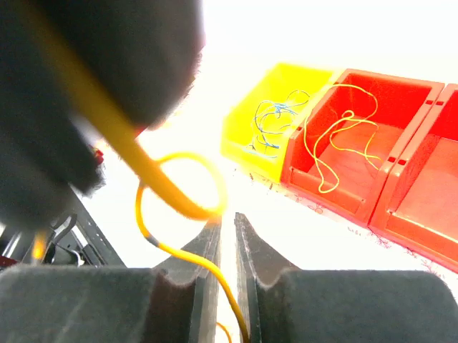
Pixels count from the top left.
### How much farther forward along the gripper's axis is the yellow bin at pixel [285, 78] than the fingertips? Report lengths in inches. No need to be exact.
Around 14 in

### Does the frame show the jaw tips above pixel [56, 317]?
Yes

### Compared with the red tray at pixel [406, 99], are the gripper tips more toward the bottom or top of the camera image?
Bottom

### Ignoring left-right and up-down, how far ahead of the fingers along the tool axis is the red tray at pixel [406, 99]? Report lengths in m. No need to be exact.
Around 0.22 m

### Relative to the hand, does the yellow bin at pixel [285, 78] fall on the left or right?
Right

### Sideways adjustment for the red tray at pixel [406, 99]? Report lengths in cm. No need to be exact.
23 cm to the right

